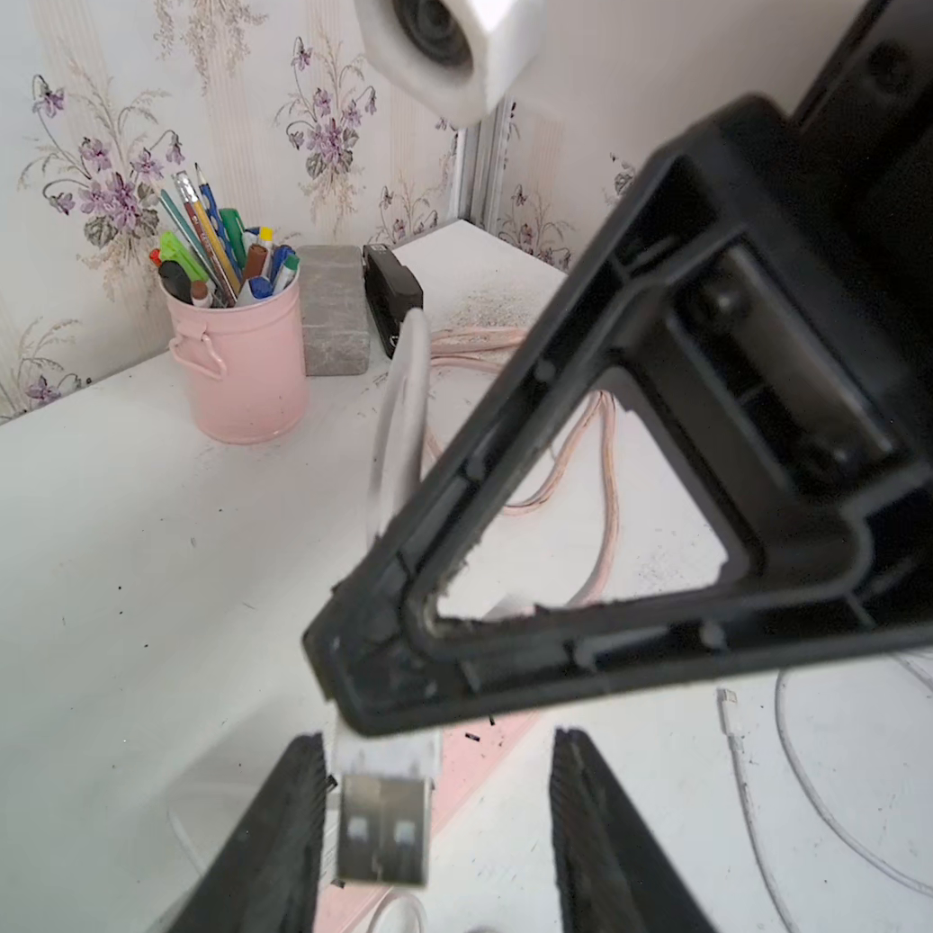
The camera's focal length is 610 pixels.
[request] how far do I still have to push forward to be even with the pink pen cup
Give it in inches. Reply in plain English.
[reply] Still 12.8 inches.
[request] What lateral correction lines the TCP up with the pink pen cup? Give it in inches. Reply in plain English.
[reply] Should be 5.6 inches to the left.
